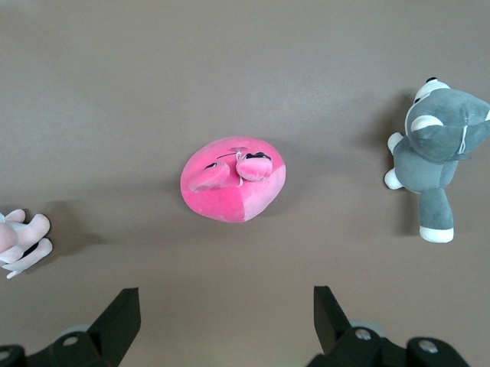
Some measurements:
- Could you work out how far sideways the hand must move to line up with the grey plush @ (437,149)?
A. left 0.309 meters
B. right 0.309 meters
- B.
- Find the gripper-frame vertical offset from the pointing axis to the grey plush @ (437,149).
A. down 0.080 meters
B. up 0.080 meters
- B.
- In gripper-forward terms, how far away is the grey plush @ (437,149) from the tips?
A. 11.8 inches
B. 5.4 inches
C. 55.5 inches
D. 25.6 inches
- A.
